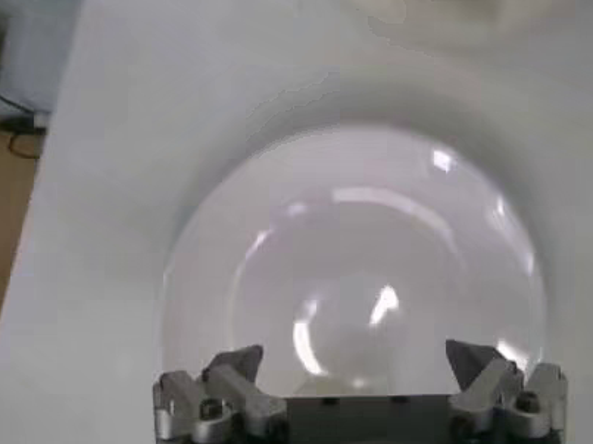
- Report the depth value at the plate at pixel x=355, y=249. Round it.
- 41 centimeters
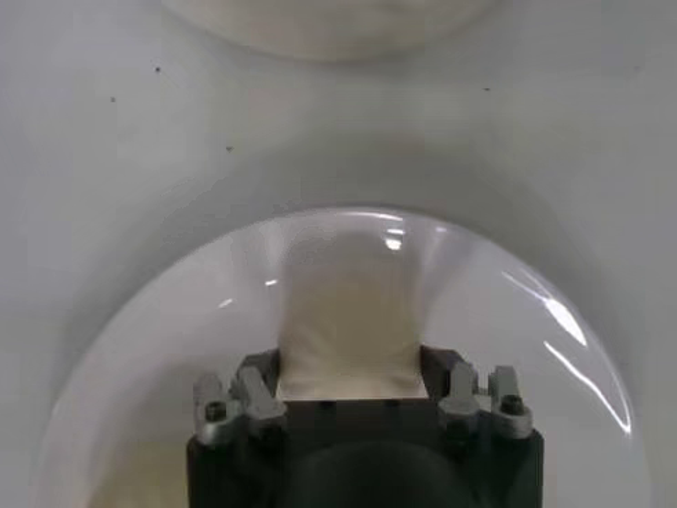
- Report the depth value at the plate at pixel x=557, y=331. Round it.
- 25 centimeters
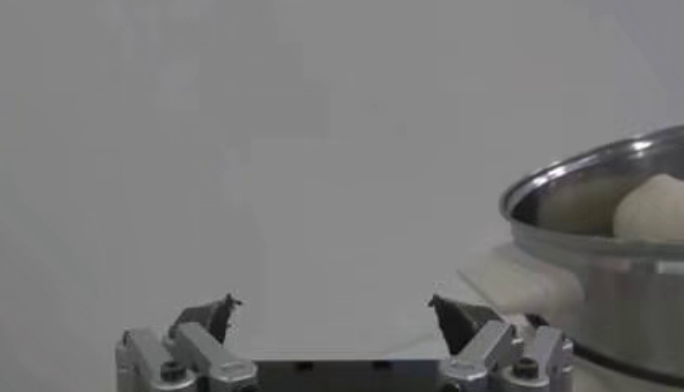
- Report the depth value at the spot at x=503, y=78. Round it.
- 66 centimeters
